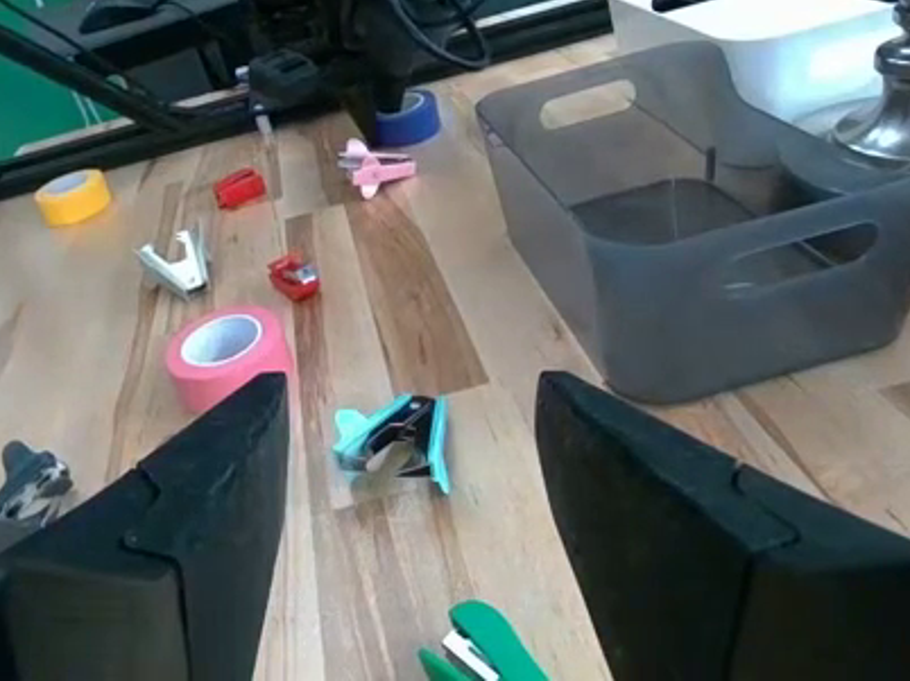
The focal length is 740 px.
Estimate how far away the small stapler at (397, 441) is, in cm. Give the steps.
True span ≈ 4.2 cm
Edges: (339, 437), (442, 444)
Span in pixels = √((442 − 339)² + (444 − 437)²) = 103 px
Distance = focal length × true span / span in pixels = 740 × 4.2 / 103 = 30.2 cm
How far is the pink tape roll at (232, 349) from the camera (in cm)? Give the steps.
True span ≈ 5.7 cm
Edges: (173, 375), (283, 334)
Span in pixels = √((283 − 173)² + (375 − 334)²) = 117 px
Distance = focal length × true span / span in pixels = 740 × 5.7 / 117 = 36.1 cm
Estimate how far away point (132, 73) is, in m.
1.103
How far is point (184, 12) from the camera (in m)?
1.088
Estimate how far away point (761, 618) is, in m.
0.057
